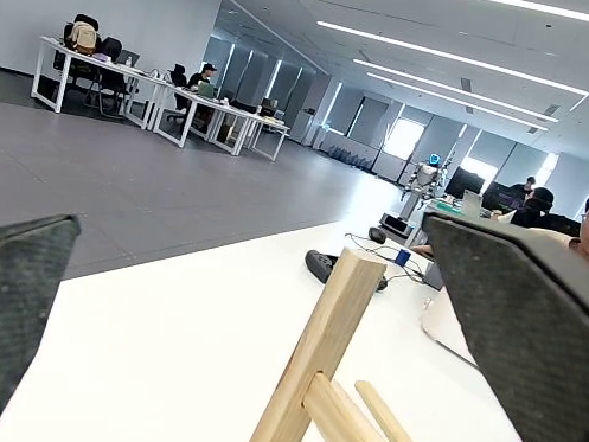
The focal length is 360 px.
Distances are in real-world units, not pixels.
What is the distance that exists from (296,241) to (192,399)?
0.59 metres

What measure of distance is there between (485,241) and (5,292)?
0.10 meters

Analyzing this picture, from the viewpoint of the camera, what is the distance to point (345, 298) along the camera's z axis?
224 millimetres

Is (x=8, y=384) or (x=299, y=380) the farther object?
(x=299, y=380)

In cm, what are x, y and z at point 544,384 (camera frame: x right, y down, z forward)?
(4.6, 3.0, 6.9)

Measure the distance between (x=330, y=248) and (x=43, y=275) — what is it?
36.02 inches

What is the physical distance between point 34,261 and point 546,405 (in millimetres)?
110

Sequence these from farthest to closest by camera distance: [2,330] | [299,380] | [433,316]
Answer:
[433,316], [299,380], [2,330]

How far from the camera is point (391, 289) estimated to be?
3.047ft

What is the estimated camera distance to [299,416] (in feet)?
0.79

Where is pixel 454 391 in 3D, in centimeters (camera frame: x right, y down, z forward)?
(26.3, 28.2, 61.9)

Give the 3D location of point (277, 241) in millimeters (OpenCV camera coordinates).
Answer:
(-43, 49, 891)

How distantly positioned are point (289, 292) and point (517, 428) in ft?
2.02

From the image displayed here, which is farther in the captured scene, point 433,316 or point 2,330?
point 433,316

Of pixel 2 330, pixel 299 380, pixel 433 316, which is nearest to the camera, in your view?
pixel 2 330

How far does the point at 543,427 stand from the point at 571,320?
0.02 meters

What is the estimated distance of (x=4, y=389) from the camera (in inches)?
2.92

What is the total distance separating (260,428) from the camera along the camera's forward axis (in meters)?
0.25

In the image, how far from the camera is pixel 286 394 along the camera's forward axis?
0.23m

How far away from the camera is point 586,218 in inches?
47.74

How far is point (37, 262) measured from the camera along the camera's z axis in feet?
0.27

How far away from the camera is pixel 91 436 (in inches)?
11.63
